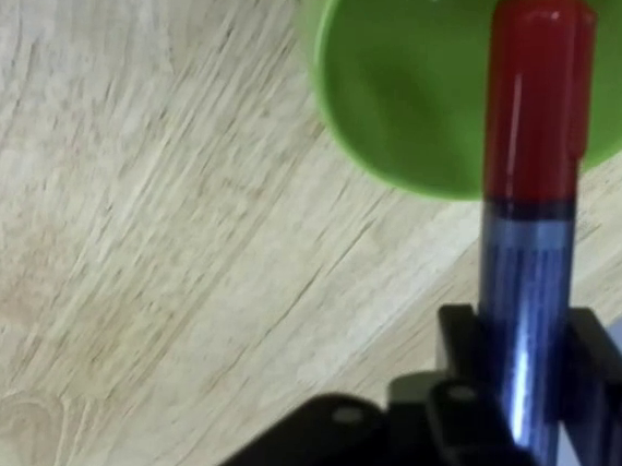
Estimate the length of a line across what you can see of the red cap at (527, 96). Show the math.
Actual span: about 1.9 cm
Edge pixels: (488, 93), (589, 101)
Span in the image = sqrt((589 - 488)^2 + (101 - 93)^2) = 101 px
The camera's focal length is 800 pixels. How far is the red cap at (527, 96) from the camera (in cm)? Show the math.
Distance from the camera = focal length * actual span / span in the image = 800 * 1.9 / 101 = 15.0 cm
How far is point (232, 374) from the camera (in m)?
0.409
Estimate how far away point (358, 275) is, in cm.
36.4
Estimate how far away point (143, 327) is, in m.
0.364
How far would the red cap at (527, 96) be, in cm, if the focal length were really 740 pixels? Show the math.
Distance from the camera = focal length * actual span / span in the image = 740 * 1.9 / 101 = 13.9 cm
